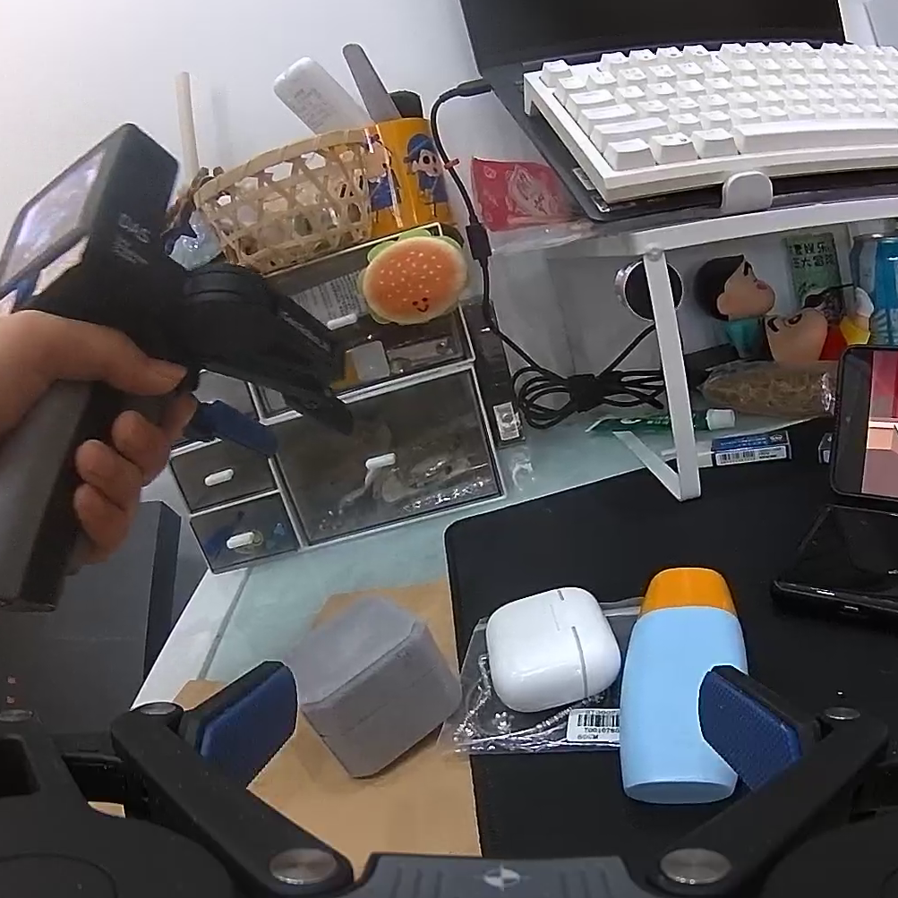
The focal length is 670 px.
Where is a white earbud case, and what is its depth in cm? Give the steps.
Location: (552, 646)
Edges: (489, 668), (612, 632)
Span in pixels = sqrt((612 - 489)**2 + (668 - 632)**2) = 128 px
Real span ~ 4.3 cm
Depth = focal length * real span / span in pixels = 670 * 4.3 / 128 = 22.5 cm
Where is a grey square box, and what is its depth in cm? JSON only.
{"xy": [372, 697], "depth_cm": 20.9}
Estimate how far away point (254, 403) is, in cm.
39.3
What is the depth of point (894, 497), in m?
0.261
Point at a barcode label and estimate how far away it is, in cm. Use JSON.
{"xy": [595, 727], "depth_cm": 20.5}
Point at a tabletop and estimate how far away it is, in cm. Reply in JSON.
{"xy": [368, 554], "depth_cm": 40.2}
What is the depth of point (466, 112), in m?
0.437
